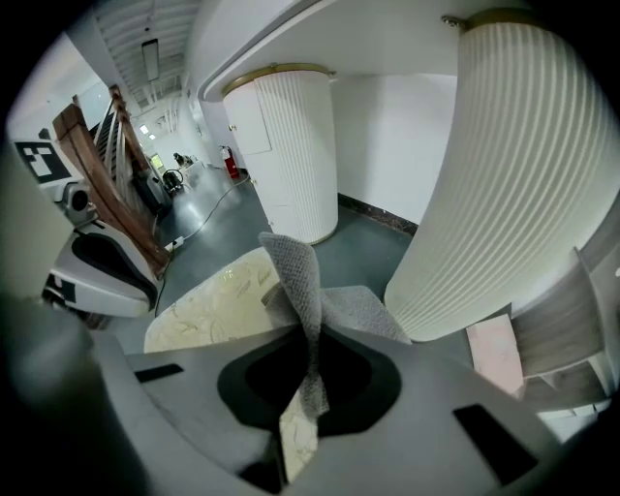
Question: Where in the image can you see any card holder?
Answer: I don't see the card holder anywhere in the frame.

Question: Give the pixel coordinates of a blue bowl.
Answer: I don't see the blue bowl anywhere in the frame.

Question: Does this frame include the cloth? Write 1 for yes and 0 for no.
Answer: 1

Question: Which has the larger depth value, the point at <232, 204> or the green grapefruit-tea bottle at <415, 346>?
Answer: I can't find the green grapefruit-tea bottle in this picture.

